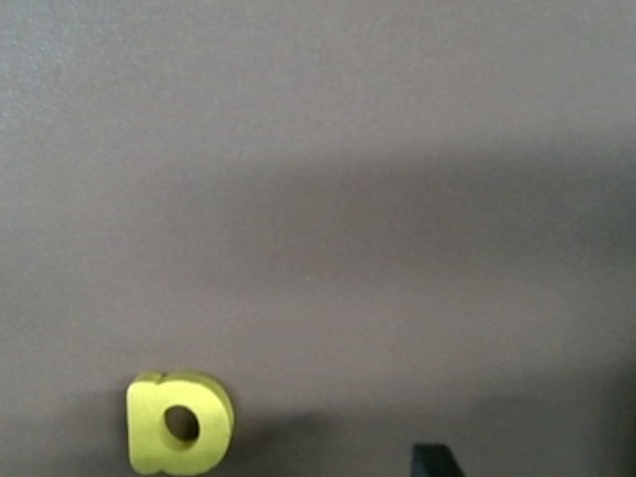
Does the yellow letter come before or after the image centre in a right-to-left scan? after
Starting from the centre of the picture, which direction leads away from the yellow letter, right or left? right
